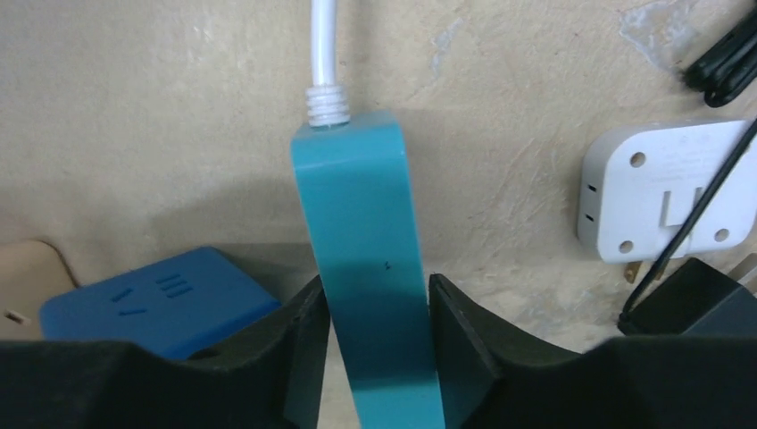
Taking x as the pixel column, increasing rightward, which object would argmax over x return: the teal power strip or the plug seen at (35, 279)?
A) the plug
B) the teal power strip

B) the teal power strip

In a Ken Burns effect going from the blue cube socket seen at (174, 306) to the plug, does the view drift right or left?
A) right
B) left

B) left

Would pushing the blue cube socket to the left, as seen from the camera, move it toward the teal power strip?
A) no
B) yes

A) no

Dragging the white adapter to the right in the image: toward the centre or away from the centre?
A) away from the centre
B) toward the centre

A) away from the centre

